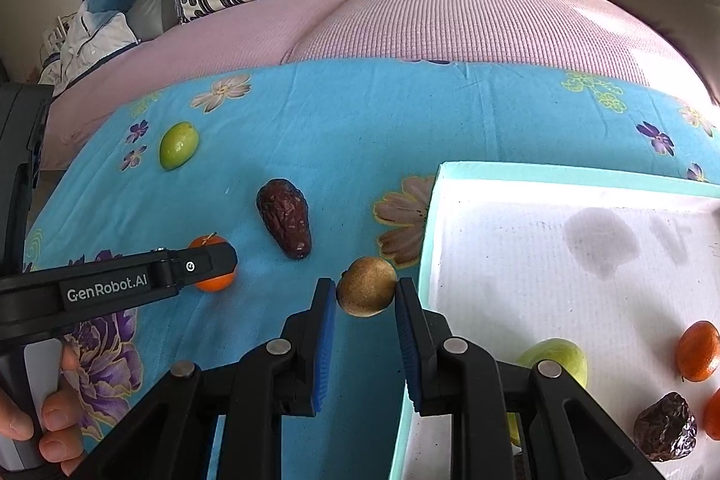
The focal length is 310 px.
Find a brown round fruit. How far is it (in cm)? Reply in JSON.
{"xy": [366, 287], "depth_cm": 12.1}
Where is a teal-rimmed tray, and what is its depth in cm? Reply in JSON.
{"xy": [431, 233], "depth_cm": 15.1}
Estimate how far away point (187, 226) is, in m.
0.23
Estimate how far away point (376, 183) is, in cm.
22.0
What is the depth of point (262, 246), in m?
0.20
